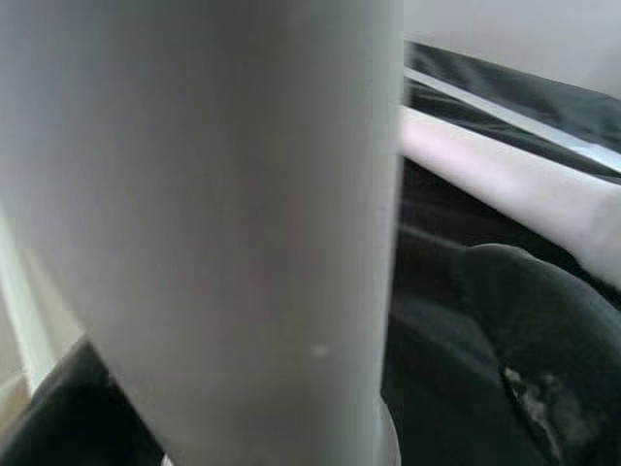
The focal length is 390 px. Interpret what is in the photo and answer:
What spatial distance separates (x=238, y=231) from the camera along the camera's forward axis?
6.6 cm

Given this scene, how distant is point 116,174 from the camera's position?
0.064 metres

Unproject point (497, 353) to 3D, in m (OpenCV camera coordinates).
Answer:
(0.034, 0.023, 0.070)

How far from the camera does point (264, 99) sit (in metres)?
0.069

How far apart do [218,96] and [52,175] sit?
0.120 feet

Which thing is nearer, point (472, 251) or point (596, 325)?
point (596, 325)

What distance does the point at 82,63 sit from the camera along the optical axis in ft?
0.201

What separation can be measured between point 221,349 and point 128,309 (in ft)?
0.059

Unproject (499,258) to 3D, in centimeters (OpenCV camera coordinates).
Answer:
(4.0, 0.6, 8.1)

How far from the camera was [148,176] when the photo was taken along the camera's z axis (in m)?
0.062

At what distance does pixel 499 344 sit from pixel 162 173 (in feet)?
0.213

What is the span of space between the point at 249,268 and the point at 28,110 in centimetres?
4.8

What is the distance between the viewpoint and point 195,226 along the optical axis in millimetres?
63

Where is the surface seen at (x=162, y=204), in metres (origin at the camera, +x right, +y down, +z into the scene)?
(-0.023, -0.004, 0.062)

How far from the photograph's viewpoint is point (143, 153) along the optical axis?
63mm

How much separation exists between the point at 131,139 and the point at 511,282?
71 millimetres

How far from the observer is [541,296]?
6.9cm

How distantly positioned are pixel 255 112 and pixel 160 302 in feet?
0.119

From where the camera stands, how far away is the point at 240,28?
6.3cm
